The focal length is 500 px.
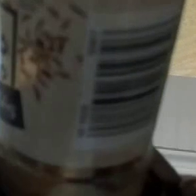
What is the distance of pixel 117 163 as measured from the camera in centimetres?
12.5

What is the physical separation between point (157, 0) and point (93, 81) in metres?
0.021

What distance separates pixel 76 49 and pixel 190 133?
1418mm

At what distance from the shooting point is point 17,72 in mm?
113

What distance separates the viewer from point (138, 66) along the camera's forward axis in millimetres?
112

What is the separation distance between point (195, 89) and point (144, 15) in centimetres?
141.4

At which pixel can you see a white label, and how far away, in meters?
(127,62), 0.109 meters

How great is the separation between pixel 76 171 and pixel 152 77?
0.028 m

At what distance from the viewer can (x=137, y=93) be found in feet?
0.381

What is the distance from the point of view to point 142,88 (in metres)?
0.116

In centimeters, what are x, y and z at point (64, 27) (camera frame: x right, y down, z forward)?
(-0.7, -1.4, 10.2)

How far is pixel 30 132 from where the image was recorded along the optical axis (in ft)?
0.390

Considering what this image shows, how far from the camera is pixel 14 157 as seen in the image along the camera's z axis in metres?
0.125

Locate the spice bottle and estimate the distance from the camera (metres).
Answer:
(94, 55), 0.106 metres

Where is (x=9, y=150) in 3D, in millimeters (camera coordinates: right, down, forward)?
(-22, 13, 125)

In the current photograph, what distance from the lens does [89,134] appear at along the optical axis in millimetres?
117
